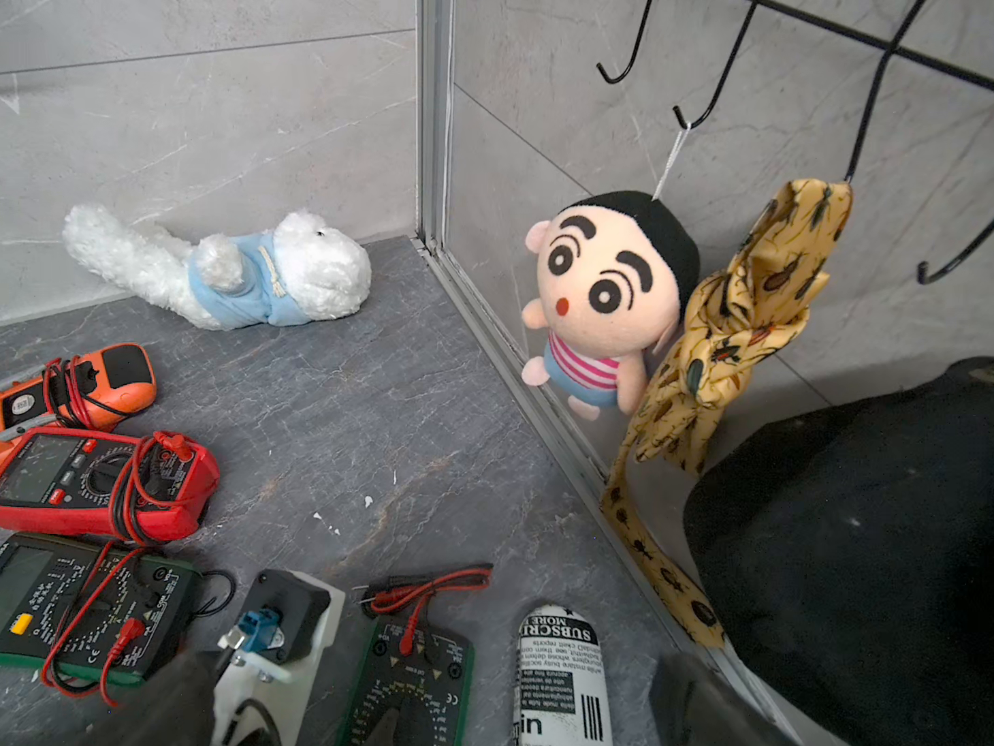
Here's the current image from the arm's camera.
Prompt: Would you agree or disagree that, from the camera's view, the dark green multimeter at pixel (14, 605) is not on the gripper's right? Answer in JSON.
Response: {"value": "agree"}

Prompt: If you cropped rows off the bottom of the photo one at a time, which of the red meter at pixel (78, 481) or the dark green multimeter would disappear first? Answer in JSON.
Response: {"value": "the dark green multimeter"}

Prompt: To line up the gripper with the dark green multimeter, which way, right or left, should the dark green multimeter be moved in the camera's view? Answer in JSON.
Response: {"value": "right"}

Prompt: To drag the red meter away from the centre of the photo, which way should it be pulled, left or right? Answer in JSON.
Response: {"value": "left"}

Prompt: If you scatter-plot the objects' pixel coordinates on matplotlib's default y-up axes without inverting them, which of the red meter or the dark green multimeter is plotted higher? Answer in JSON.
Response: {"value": "the dark green multimeter"}

